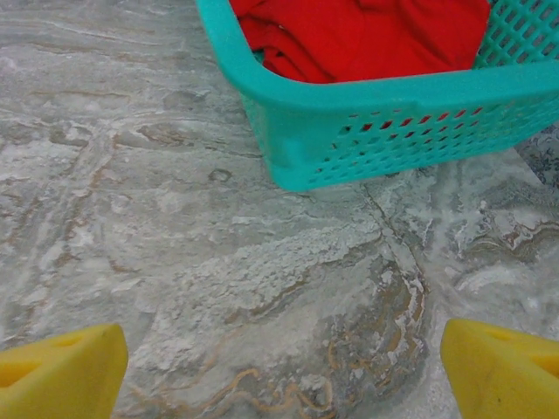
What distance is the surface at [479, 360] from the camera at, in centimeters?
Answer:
About 7.8 cm from the camera.
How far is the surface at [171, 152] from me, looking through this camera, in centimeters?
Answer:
Roughly 22.7 cm from the viewpoint.
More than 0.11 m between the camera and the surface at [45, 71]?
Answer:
Yes
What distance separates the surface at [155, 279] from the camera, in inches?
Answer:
Roughly 7.1 in.
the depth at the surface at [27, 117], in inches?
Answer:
Roughly 9.0 in from the viewpoint.
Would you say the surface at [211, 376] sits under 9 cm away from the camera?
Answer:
No
